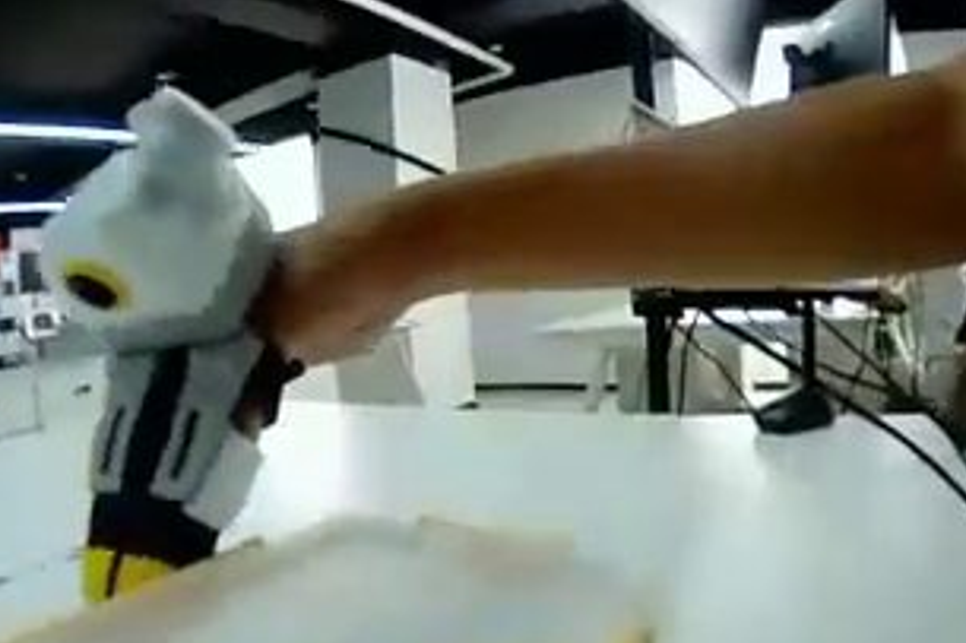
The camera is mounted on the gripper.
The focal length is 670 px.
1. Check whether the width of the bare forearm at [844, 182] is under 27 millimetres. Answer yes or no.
no
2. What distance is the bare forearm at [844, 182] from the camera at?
228 millimetres
